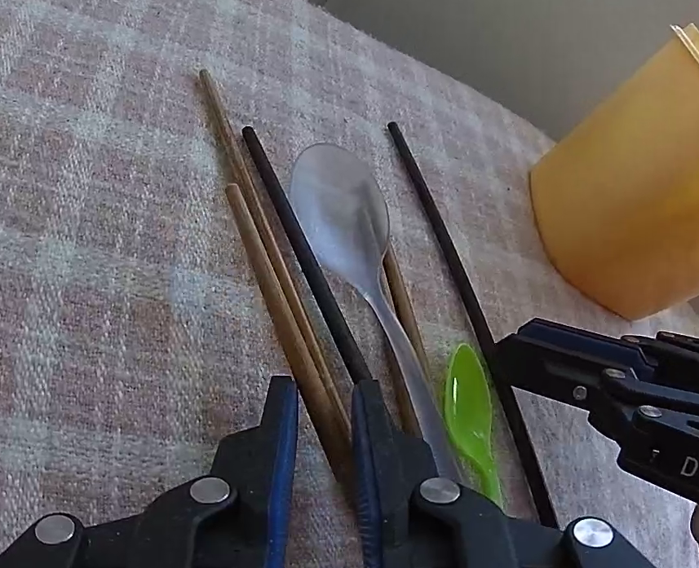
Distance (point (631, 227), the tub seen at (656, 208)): 1.8 centimeters
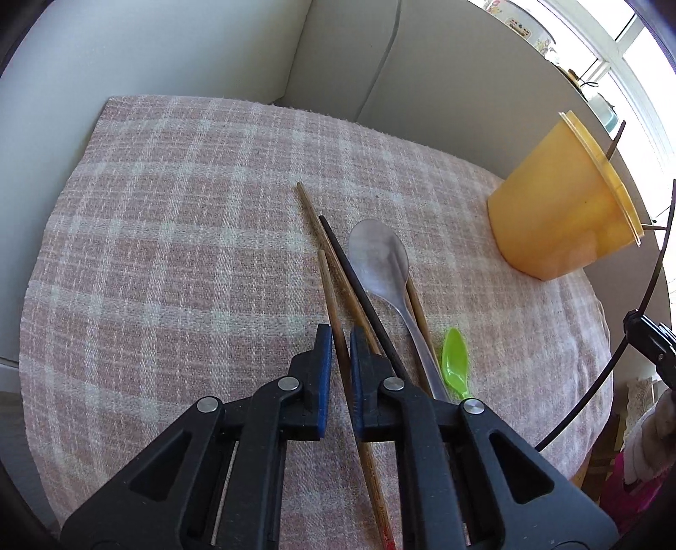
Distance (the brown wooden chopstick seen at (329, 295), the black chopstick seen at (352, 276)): 1.7 centimeters
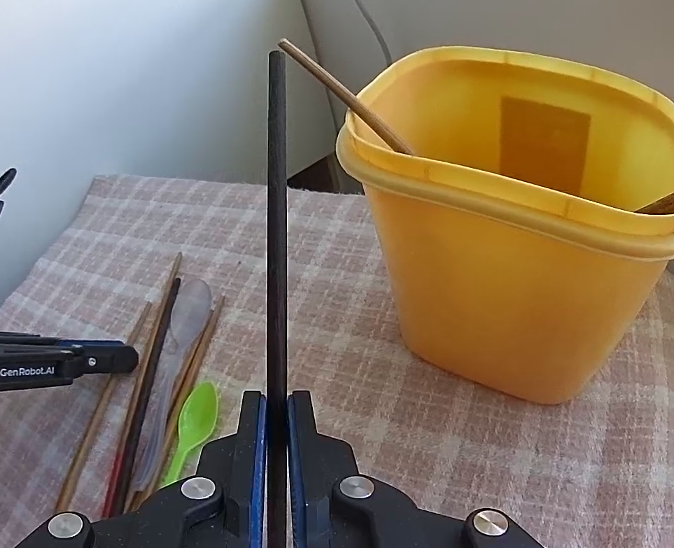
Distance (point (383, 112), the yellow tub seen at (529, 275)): 9.6 centimeters
